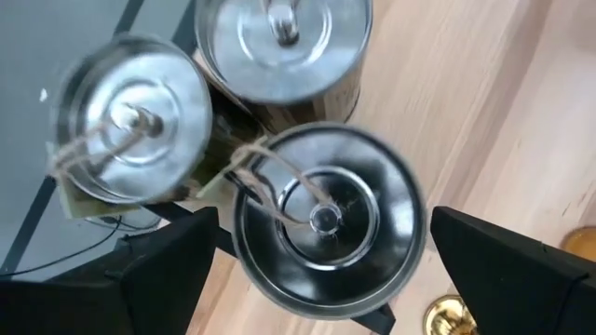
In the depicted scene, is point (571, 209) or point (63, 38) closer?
point (571, 209)

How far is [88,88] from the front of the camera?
13.7cm

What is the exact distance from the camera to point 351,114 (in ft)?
0.68

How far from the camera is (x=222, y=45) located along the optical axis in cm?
12.4

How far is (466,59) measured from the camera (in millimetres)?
199

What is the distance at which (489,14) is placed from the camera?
200 millimetres

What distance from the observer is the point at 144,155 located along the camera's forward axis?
13.3 centimetres

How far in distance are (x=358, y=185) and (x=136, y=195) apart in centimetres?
9.5

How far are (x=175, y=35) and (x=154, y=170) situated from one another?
1418 mm

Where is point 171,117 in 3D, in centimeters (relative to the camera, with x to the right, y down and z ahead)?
(-5.6, -2.3, 13.1)

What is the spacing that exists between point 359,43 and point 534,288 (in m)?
0.10

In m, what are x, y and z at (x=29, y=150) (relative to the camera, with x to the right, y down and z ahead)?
(-1.259, -0.094, 1.384)

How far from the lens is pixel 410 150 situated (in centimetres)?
20.0

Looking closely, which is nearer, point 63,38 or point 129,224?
point 129,224

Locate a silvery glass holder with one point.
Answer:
[320,219]

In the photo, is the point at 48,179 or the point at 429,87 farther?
the point at 48,179

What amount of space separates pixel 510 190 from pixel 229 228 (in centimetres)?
30.1

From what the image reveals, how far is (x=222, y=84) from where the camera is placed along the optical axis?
0.13 m
